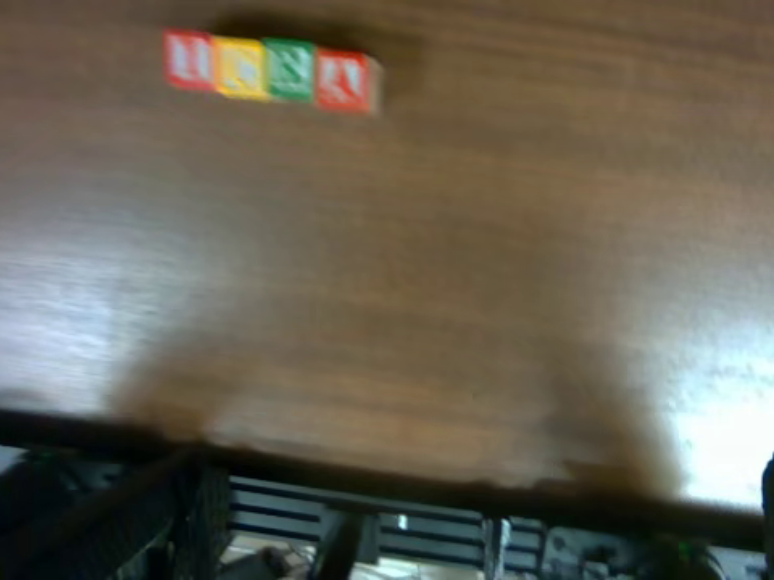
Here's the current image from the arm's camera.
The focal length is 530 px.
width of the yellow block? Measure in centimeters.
Close to 2.8 cm.
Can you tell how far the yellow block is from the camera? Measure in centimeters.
Roughly 30.7 cm.
